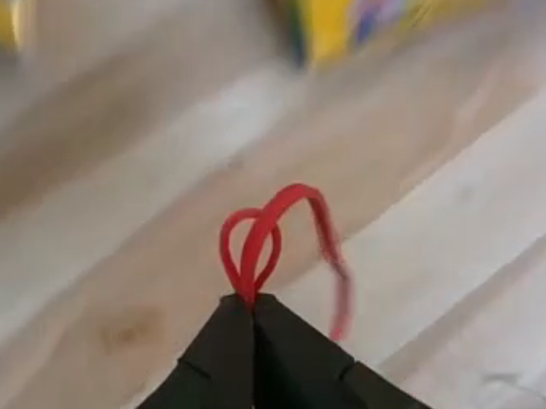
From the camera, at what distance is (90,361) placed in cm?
14.6

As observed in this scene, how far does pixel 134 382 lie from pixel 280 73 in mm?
99

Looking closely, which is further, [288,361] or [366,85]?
[366,85]

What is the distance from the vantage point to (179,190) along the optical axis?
0.146m

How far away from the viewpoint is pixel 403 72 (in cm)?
16.2

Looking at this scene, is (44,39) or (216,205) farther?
(216,205)

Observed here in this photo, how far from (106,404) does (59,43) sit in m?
0.103

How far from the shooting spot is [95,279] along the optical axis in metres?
0.143

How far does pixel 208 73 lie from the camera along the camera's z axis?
14.3cm

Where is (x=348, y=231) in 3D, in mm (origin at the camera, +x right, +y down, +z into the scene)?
(22, 8, 165)

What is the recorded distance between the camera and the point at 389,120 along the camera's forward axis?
0.163 metres

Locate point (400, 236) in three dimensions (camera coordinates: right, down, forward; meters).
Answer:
(0.039, 0.010, 0.171)

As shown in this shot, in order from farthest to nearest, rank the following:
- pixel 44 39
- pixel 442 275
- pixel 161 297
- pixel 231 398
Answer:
pixel 442 275
pixel 161 297
pixel 44 39
pixel 231 398

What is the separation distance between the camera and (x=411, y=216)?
17.1 centimetres

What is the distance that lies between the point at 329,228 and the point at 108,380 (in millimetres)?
80

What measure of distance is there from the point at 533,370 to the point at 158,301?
13.7 centimetres

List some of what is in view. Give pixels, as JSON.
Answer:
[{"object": "thin red rubber band", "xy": [277, 237]}]

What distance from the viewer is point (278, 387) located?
0.254ft
